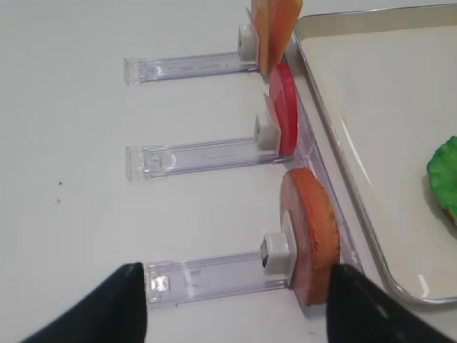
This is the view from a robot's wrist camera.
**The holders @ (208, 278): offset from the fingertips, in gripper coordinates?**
2.0 cm to the left; 12.1 cm down; 17.8 cm forward

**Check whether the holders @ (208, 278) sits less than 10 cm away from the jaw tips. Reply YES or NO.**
NO

